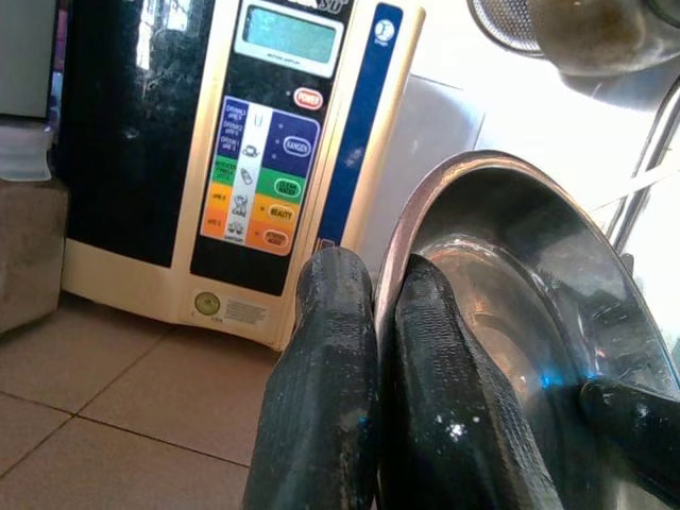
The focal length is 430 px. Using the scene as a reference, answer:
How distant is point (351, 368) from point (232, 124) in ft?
0.88

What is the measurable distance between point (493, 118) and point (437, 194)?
40.3 cm

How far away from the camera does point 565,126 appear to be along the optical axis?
18.15 inches

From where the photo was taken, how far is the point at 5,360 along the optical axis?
0.27 metres

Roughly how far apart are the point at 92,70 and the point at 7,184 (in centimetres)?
10.1

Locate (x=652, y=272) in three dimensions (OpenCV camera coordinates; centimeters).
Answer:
(35.9, 1.9, 48.6)

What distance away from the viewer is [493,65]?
44.7 centimetres

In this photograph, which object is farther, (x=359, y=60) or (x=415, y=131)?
(x=415, y=131)

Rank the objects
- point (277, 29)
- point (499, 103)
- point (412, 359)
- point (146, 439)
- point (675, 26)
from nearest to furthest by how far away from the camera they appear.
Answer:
point (412, 359) < point (146, 439) < point (277, 29) < point (675, 26) < point (499, 103)

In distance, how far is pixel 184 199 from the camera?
1.006 feet

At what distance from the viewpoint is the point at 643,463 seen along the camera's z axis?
0.15m

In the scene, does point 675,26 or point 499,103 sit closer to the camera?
point 675,26

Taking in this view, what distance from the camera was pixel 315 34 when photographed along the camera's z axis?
0.28m

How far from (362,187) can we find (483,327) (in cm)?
16.5

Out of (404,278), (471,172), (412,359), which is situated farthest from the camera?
(471,172)

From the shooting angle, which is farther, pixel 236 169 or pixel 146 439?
pixel 236 169

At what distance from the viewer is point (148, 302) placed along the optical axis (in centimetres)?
32.7

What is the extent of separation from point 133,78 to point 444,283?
29.2cm

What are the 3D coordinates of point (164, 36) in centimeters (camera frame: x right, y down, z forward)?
(-12.0, -14.7, 28.4)

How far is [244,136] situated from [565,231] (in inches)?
8.36

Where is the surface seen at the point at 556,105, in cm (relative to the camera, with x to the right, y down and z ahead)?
(23.1, -16.2, 45.5)

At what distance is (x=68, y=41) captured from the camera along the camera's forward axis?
28.8cm

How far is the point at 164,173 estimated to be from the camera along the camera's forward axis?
0.30 m
